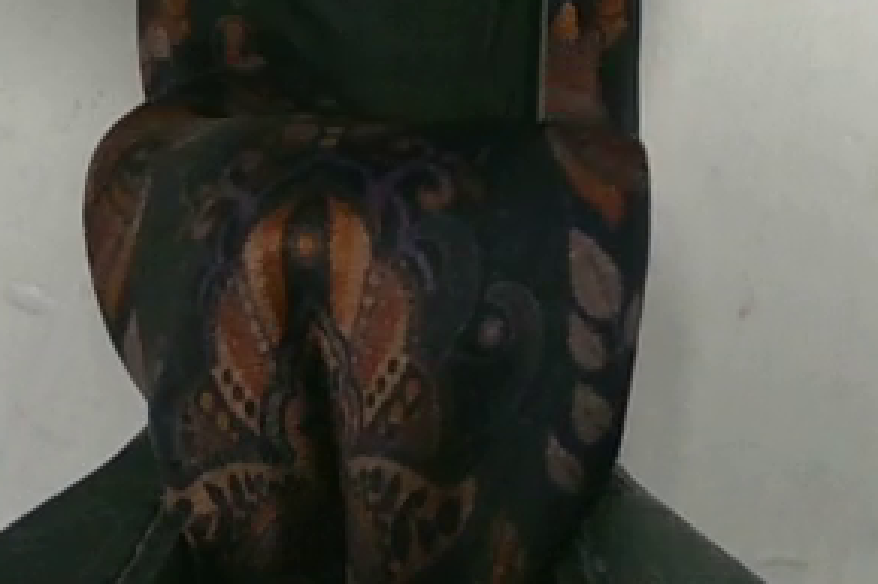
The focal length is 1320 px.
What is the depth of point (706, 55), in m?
0.171
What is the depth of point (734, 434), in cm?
15.6
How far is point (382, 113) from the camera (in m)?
0.112
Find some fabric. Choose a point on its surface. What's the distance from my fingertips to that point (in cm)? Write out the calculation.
Where the fingertips would meet: at (392, 398), depth ≈ 14.9 cm
Fabric: at (367, 276), depth ≈ 9.5 cm
Forward = object depth - fingertip depth = 9.5 - 14.9 = -5.4 cm
Right of the fingertips ≈ 0.0 cm
Down from the fingertips ≈ -1.5 cm
Straight-line distance = sqrt(forward^2 + right^2 + down^2) = sqrt((-5.4)^2 + 0.0^2 + (-1.5)^2) = 5.6 cm
